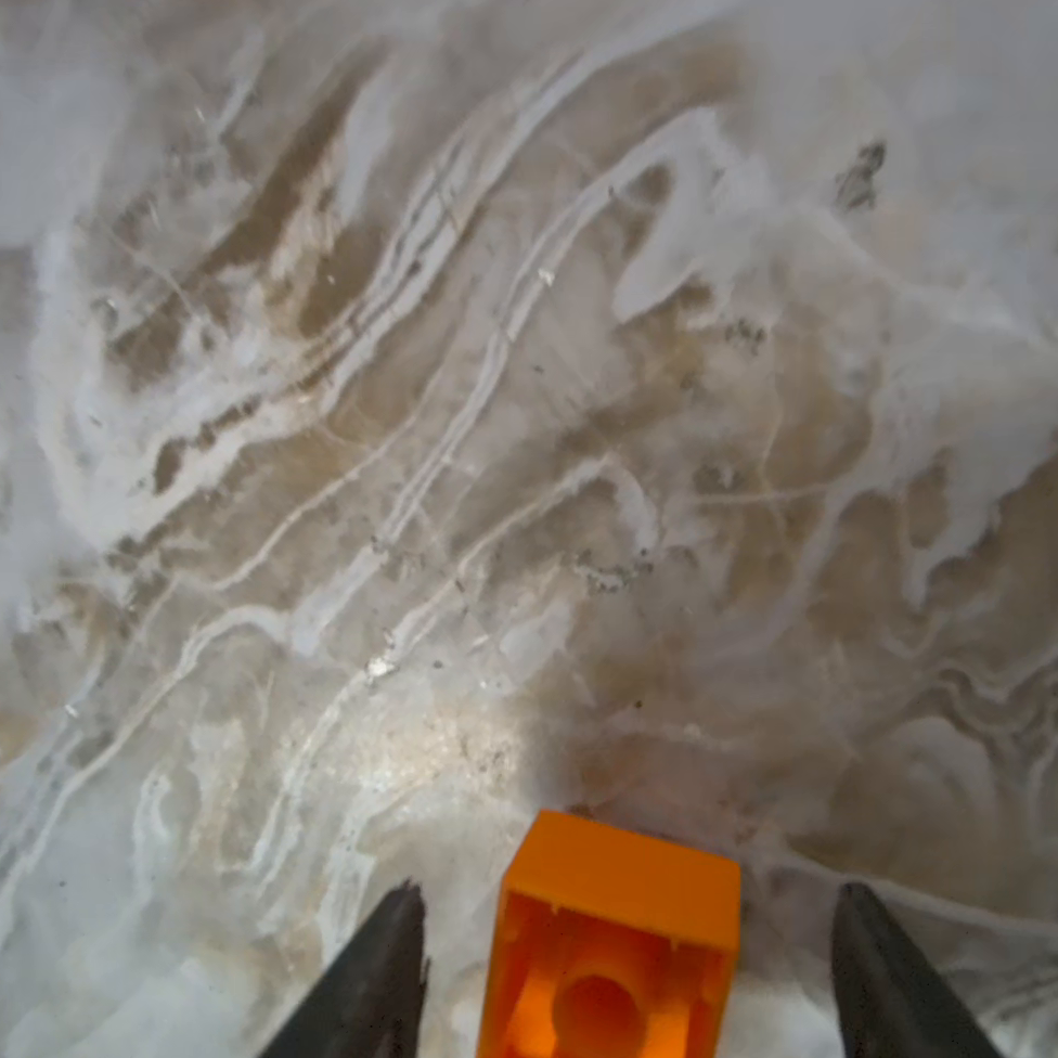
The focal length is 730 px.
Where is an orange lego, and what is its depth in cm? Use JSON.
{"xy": [613, 963], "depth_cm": 9.5}
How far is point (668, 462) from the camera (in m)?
0.110
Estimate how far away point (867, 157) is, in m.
0.103
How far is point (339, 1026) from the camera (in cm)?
6.9
